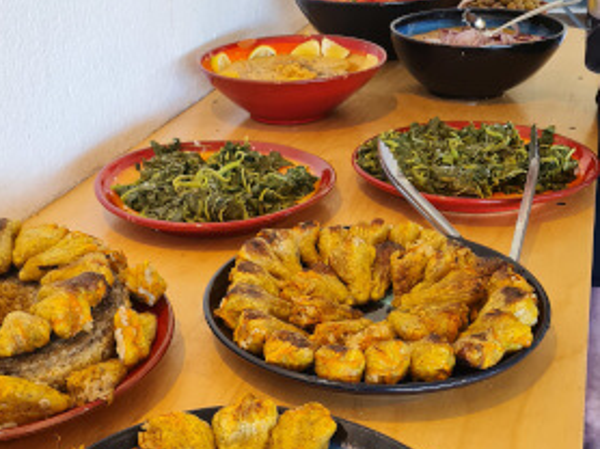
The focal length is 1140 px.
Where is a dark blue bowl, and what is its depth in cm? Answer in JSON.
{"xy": [473, 61], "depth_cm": 156.5}
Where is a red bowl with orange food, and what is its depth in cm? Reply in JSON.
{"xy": [292, 74], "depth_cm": 157.6}
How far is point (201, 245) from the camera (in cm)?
133.1
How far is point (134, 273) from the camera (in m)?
1.13
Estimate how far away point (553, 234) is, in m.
1.31
